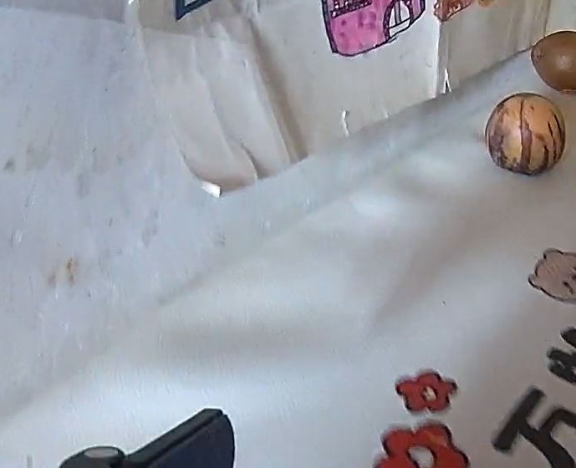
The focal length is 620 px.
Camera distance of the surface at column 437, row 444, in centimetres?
Looks like 20.0 cm.
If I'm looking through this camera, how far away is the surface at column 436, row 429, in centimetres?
Its depth is about 20.5 cm.
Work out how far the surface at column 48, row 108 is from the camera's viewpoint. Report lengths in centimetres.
About 20.8 cm from the camera.
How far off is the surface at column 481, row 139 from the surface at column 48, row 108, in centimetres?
27.3 cm
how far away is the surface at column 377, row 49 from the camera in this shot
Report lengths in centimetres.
Approximately 31.4 cm.
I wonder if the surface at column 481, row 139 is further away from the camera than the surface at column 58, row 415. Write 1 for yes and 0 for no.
1
